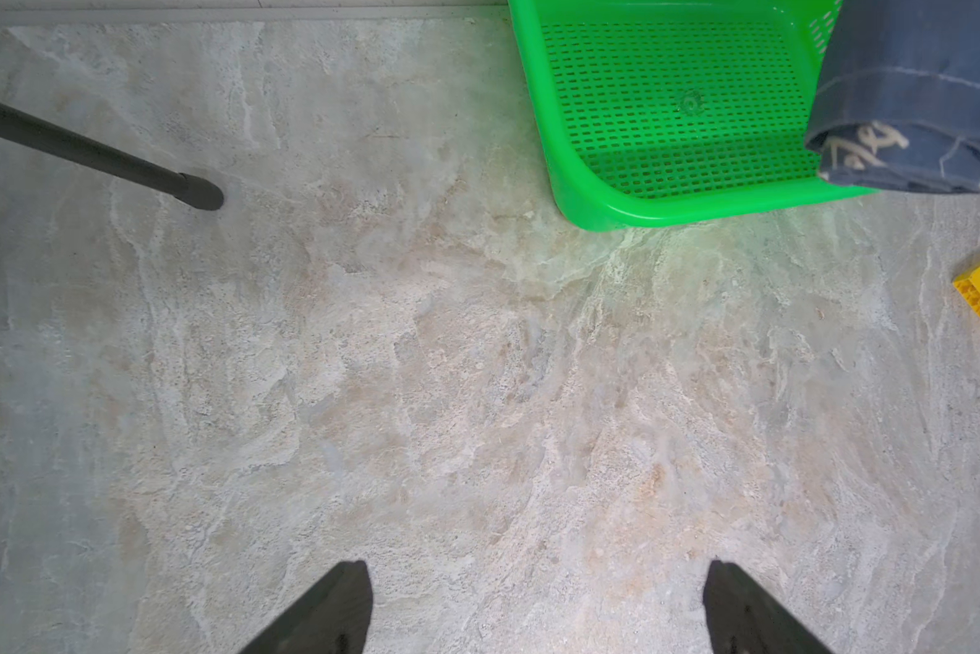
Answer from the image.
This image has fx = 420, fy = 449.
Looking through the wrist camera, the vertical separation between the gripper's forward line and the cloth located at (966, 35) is 11.1 cm up.
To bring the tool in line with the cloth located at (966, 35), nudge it right.
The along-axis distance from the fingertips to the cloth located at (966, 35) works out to 12.9 cm.
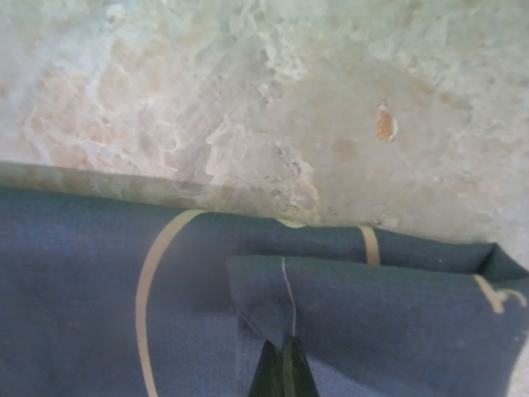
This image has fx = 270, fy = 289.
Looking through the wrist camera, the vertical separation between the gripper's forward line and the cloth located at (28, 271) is 1.3 cm up.
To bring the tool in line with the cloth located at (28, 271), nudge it left.
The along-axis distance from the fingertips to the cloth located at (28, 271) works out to 1.9 cm.
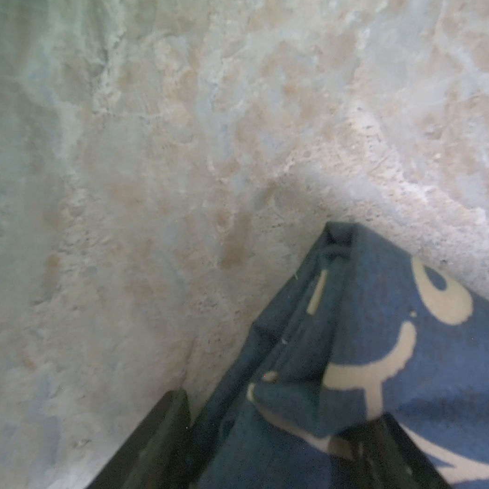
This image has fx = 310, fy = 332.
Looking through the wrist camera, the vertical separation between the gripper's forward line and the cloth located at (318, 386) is 1.7 cm up.
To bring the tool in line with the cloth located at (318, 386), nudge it right.
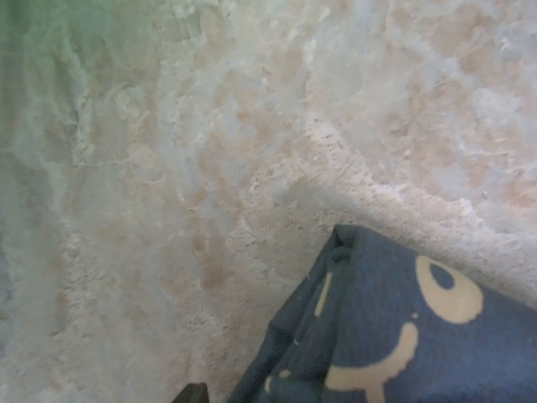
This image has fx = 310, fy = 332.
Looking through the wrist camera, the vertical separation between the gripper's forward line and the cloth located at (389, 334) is 2.8 cm up.
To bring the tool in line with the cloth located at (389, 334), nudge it right.
